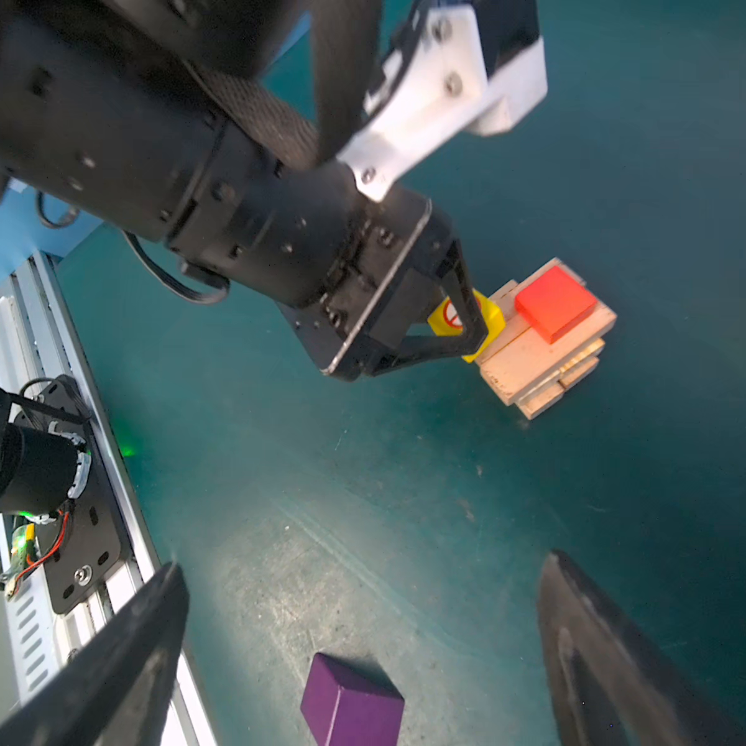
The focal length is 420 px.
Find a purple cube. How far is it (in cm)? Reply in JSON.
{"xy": [351, 710], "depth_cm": 21.8}
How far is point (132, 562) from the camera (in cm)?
32.3
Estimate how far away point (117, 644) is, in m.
0.070
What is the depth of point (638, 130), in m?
0.323
